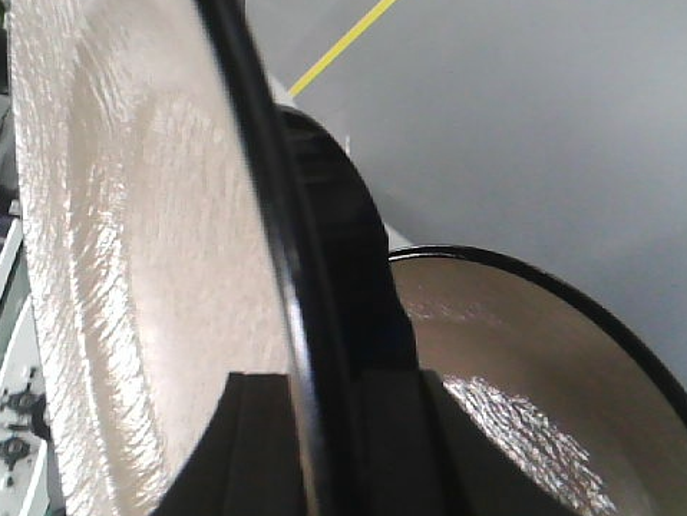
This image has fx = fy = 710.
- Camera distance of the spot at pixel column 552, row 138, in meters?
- 1.546 m
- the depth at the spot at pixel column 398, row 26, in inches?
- 81.0 in
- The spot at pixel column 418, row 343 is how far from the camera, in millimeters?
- 338 mm
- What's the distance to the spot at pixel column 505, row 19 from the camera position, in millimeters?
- 1721 mm
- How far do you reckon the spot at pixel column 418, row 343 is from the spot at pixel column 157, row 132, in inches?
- 7.5 in
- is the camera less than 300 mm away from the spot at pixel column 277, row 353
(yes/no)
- yes
